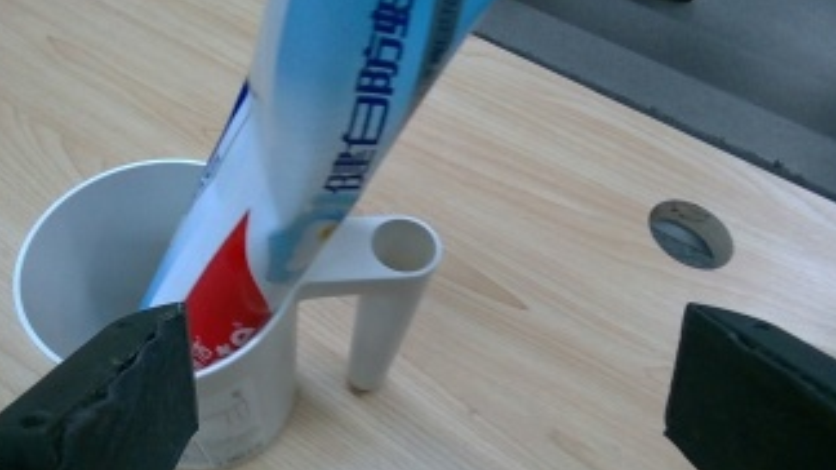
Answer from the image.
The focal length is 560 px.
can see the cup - yes
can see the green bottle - no
